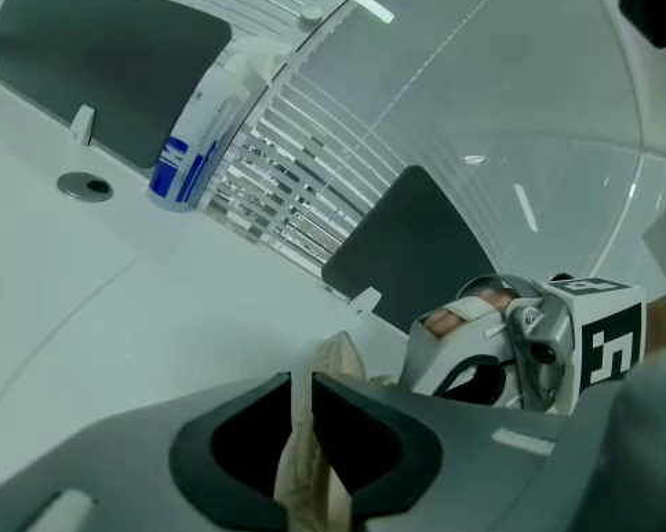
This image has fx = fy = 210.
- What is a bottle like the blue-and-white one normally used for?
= Holding liquid
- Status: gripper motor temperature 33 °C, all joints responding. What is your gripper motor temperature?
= My gripper motor temperature is 33 °C.
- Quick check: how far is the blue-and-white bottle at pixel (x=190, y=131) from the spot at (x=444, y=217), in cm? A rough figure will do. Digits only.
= 39
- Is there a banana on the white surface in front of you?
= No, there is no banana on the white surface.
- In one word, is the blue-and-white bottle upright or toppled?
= Upright
